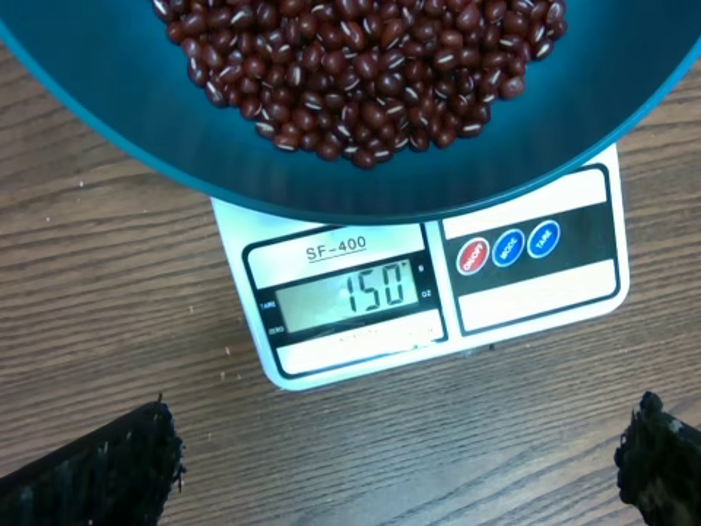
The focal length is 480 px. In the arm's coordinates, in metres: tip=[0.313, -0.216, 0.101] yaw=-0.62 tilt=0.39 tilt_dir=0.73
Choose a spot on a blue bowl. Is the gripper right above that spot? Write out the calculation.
Blue bowl: at (89, 44)
Spot straight below the gripper: (387, 330)
Offset right in the picture ≈ -0.071 m
Offset up in the picture ≈ 0.083 m
Picture right, in the arm's axes = (cos(yaw), sin(yaw)) = (cos(-0.62), sin(-0.62)) = (0.814, -0.581)
Picture up, in the arm's axes = (-sin(yaw), cos(yaw)) = (0.581, 0.814)
Move = offset right * picture right + offset up * picture up = -0.071 * (0.814, -0.581) + 0.083 * (0.581, 0.814) = (-0.010, 0.109) m
New position = tip + move = (0.313, -0.216) + (-0.010, 0.109) = (0.303, -0.107) m
Distance to move = sqrt((-0.010)^2 + 0.109^2) = 0.109 m
Lined up (within 0.02 m)? 0.109 >= 0.02, so no
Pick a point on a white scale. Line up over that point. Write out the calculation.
White scale: at (371, 298)
Spot straight below the gripper: (387, 330)
Offset right in the picture ≈ -0.006 m
Offset up in the picture ≈ 0.014 m
Picture right, in the arm's axes = (cos(yaw), sin(yaw)) = (cos(-0.62), sin(-0.62)) = (0.814, -0.581)
Picture up, in the arm's axes = (-sin(yaw), cos(yaw)) = (0.581, 0.814)
Move = offset right * picture right + offset up * picture up = -0.006 * (0.814, -0.581) + 0.014 * (0.581, 0.814) = (0.003, 0.015) m
New position = tip + move = (0.313, -0.216) + (0.003, 0.015) = (0.316, -0.201) m
Distance to move = sqrt(0.003^2 + 0.015^2) = 0.015 m
Lined up before the move (within 0.02 m)? 0.015 < 0.02, so yes
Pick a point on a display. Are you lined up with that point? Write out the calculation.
Display: at (329, 300)
Spot straight below the gripper: (387, 330)
Offset right in the picture ≈ -0.023 m
Offset up in the picture ≈ 0.013 m
Picture right, in the arm's axes = (cos(yaw), sin(yaw)) = (cos(-0.62), sin(-0.62)) = (0.814, -0.581)
Picture up, in the arm's axes = (-sin(yaw), cos(yaw)) = (0.581, 0.814)
Move = offset right * picture right + offset up * picture up = -0.023 * (0.814, -0.581) + 0.013 * (0.581, 0.814) = (-0.011, 0.024) m
New position = tip + move = (0.313, -0.216) + (-0.011, 0.024) = (0.302, -0.192) m
Distance to move = sqrt((-0.011)^2 + 0.024^2) = 0.026 m
Lined up (within 0.02 m)? 0.026 >= 0.02, so no
